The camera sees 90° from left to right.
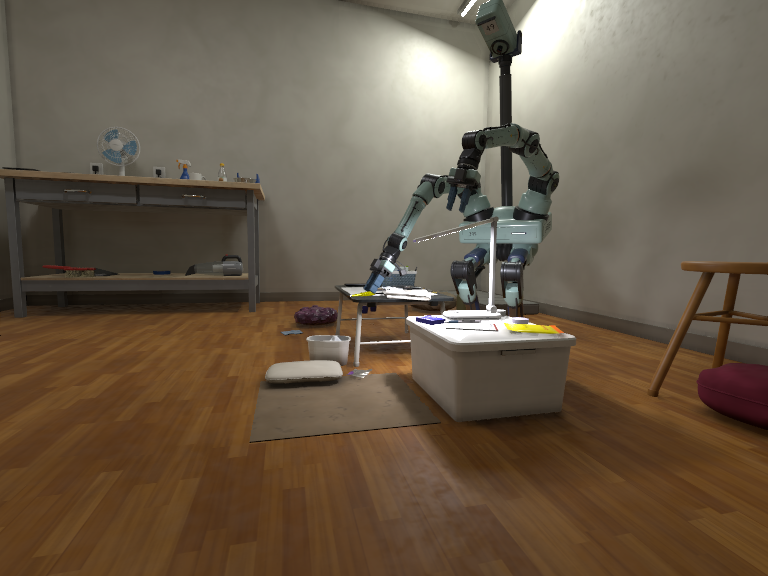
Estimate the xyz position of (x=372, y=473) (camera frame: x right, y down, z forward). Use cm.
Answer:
(-2.3, 36.6, 76.2)

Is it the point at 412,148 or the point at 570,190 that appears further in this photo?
the point at 412,148

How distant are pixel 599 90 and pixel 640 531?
249.2cm

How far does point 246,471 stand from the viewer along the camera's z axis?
762mm

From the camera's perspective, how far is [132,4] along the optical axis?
284.3 centimetres

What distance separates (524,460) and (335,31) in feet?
11.578

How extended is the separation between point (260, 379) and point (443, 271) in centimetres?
258.4

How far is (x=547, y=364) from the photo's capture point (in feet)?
3.383

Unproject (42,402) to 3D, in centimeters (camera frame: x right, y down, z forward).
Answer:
(-96.0, 32.2, 108.5)

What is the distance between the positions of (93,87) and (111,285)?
1.543 m

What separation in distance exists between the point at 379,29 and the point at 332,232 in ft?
5.818

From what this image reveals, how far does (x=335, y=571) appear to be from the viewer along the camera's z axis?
527mm

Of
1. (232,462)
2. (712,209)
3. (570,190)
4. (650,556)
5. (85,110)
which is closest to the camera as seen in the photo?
(650,556)

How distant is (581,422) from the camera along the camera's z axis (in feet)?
3.305

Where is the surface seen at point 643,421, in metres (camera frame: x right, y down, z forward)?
(0.685, 0.352, 1.019)

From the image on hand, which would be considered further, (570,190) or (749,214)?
(570,190)

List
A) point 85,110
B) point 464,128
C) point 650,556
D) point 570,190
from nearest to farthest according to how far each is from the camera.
point 650,556, point 570,190, point 85,110, point 464,128

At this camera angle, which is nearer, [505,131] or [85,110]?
[505,131]

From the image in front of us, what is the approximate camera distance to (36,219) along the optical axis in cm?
282.2

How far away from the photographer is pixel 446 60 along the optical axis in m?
3.466

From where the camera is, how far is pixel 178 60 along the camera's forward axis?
9.677ft

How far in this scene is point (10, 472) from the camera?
2.451 ft

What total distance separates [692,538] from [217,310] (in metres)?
2.746
